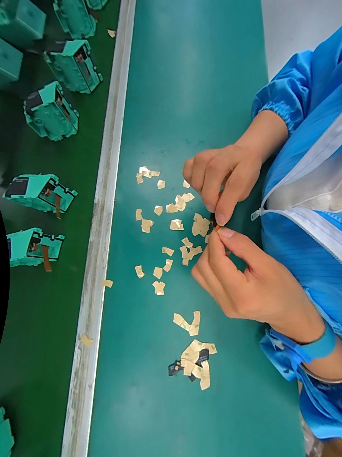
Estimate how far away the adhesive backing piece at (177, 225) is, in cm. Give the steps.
Opposite edges: (169, 227), (183, 227)
True size: about 2.5 cm
Size in pixels = 183 - 169 = 14 px
Focal length: about 180 px
Depth = focal length * true size / size in pixels = 180 * 2.5 / 14 = 32.1 cm
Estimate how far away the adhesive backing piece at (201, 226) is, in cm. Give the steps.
Opposite edges: (195, 213), (195, 236)
True size: about 4.1 cm
Size in pixels = 236 - 213 = 23 px
Depth = focal length * true size / size in pixels = 180 * 4.1 / 23 = 32.1 cm
